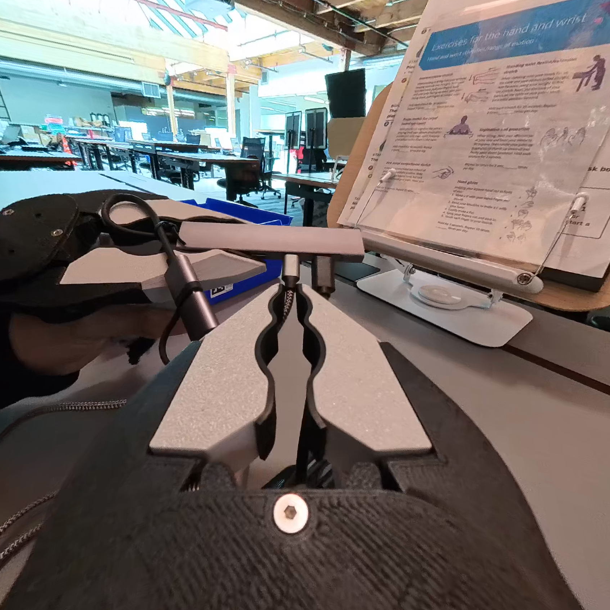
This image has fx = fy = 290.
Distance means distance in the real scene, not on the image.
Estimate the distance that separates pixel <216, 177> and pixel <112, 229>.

Best guess: 544.8 cm.

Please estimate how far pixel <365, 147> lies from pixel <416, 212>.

About 14.0 cm.

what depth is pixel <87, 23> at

The depth is 455.0 cm.

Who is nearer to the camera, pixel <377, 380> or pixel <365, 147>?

Pixel <377, 380> sits closer.

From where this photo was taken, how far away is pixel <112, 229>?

Somewhere near 16.4 cm.

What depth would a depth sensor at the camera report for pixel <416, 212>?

Around 36.4 cm.

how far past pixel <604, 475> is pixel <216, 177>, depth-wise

About 473.6 cm further away.

